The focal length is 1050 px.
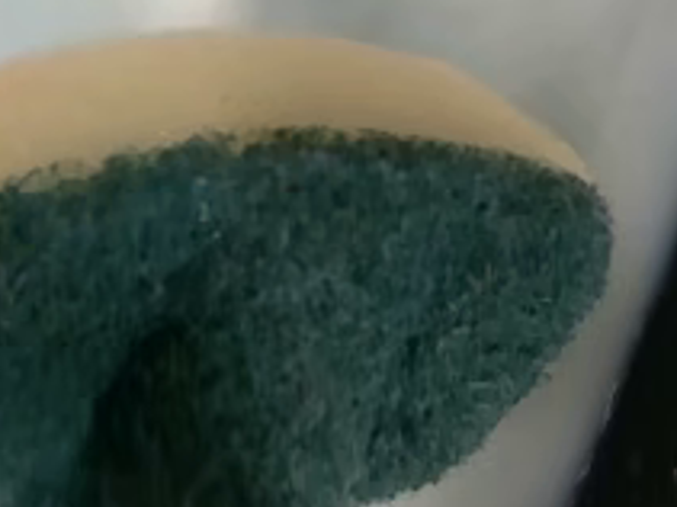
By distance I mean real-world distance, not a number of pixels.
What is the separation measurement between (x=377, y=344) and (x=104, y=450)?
0.074 ft

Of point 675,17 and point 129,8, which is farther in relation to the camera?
point 675,17

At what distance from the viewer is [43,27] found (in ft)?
0.450

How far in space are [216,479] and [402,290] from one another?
0.021 m

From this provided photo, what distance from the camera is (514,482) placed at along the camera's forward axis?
18.3cm

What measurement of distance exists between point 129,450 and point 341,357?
0.058 ft

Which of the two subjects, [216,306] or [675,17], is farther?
[675,17]

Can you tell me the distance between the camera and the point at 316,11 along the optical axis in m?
0.149

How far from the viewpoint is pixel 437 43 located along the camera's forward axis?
15.6cm

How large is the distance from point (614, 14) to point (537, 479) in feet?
0.259

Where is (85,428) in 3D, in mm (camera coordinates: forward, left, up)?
(77, 19, -13)

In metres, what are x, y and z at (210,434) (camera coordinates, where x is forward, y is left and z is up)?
(0.076, 0.010, -0.013)

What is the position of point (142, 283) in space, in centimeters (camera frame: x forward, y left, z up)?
(7.4, 1.4, -0.2)

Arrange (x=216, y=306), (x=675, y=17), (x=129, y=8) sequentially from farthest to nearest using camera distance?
(x=675, y=17), (x=129, y=8), (x=216, y=306)

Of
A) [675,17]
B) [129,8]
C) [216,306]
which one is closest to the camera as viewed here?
[216,306]

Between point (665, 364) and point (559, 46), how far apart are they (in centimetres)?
5.5

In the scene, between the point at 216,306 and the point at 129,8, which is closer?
the point at 216,306

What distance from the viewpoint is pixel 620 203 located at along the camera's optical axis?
0.174 metres

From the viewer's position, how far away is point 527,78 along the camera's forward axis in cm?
16.3

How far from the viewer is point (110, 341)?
0.075m

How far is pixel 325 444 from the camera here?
0.266ft

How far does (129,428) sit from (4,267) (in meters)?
0.016

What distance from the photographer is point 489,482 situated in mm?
182
